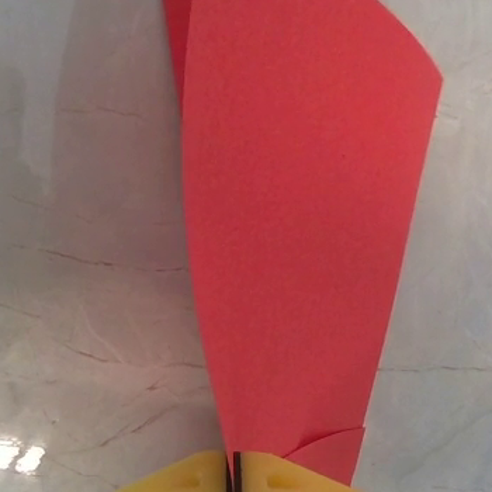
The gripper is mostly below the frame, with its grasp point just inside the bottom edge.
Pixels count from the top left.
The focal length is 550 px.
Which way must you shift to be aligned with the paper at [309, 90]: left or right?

right

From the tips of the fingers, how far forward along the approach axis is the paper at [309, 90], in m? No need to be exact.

0.08

